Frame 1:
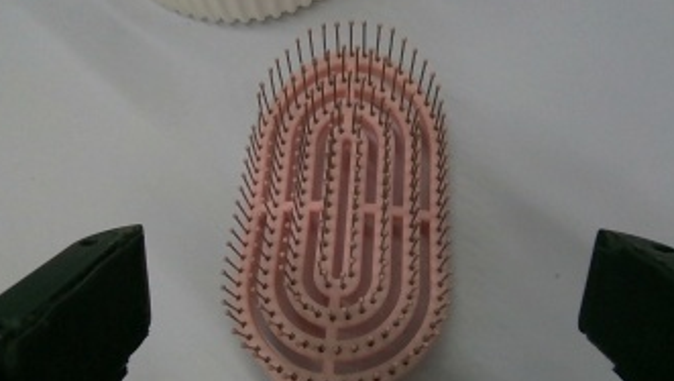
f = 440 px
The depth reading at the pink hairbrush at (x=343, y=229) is 15 cm.
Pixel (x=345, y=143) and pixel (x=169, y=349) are 9 cm apart.
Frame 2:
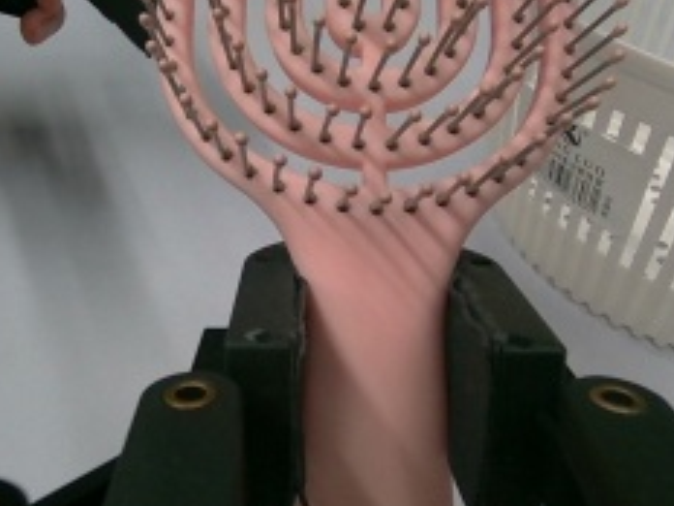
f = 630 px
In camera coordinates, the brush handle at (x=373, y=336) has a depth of 8 cm.
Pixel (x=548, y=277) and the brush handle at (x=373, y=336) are 17 cm apart.
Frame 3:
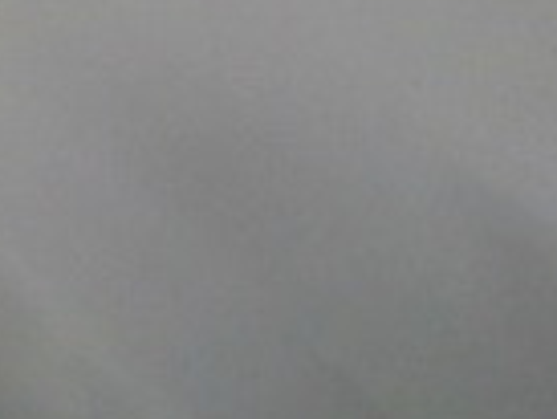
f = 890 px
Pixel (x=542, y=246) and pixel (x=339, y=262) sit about 3 cm from each other.
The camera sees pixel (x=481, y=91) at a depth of 17 cm.
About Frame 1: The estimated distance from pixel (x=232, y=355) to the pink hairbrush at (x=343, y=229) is 6 cm.
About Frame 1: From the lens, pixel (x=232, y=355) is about 14 cm away.
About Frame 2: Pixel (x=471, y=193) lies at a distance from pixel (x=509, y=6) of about 3 cm.
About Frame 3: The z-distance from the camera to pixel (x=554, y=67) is 17 cm.
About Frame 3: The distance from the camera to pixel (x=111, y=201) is 15 cm.
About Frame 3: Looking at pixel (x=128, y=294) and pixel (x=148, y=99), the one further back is pixel (x=148, y=99).
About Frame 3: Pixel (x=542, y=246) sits 15 cm from the camera.
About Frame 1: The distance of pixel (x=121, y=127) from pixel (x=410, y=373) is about 15 cm.
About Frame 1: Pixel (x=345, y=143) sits 16 cm from the camera.
